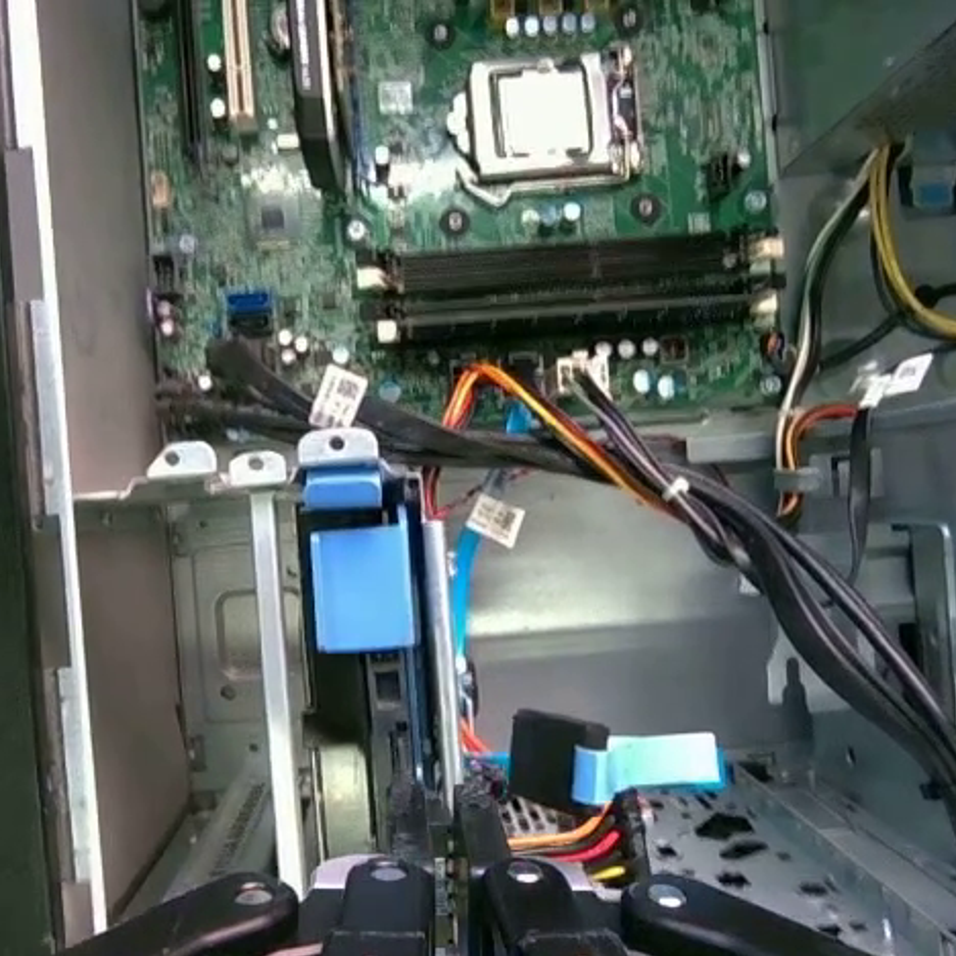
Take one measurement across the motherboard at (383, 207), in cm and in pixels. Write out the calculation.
Actual size ≈ 24.7 cm
Edge pixels: (150, 207), (773, 207)
Size in pixels = 773 - 150 = 623 px
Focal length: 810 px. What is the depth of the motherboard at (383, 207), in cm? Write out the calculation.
Distance from the camera = focal length * actual size / size in pixels = 810 * 24.7 / 623 = 32.1 cm
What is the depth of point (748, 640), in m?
0.34
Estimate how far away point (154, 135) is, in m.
0.32
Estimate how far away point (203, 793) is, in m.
0.33
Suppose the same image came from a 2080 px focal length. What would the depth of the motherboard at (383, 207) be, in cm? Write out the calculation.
Distance from the camera = focal length * actual size / size in pixels = 2080 * 24.7 / 623 = 82.5 cm
